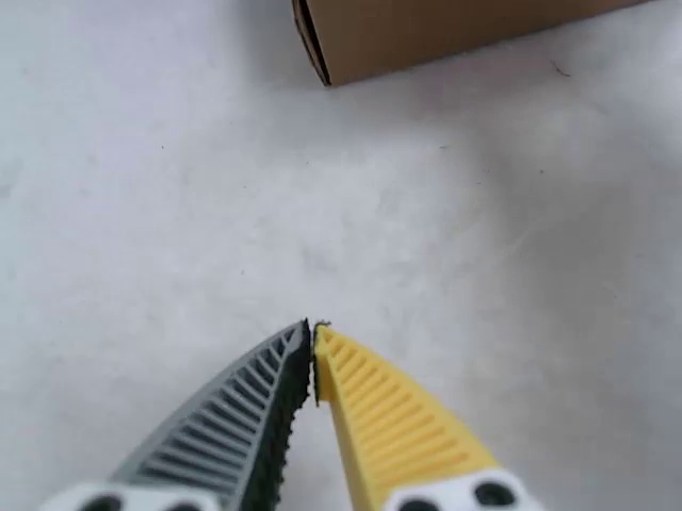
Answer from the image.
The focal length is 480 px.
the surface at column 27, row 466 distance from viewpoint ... 16.8 cm
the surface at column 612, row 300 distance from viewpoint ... 15.4 cm
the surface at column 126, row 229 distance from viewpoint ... 20.0 cm
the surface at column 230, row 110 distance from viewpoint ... 21.5 cm
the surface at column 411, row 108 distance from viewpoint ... 19.8 cm
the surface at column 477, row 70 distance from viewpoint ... 19.9 cm
